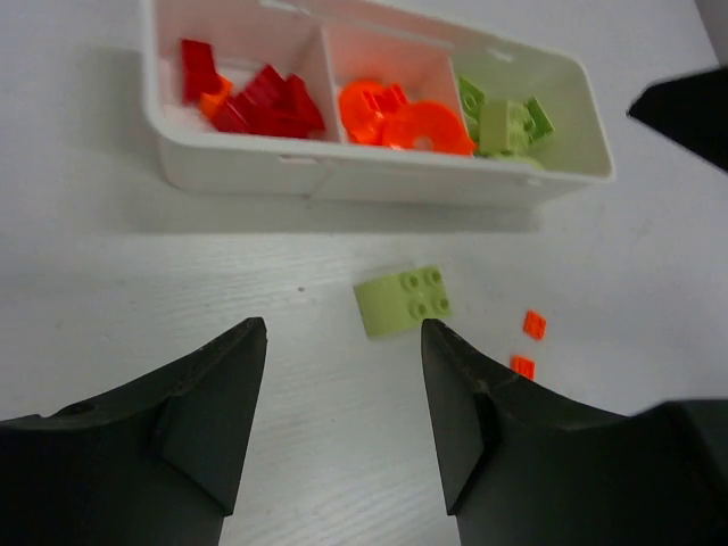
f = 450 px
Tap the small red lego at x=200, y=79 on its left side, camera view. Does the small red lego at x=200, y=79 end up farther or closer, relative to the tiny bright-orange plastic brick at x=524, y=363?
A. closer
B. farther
A. closer
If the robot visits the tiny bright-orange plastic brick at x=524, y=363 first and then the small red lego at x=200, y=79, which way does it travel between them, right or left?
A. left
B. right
A. left
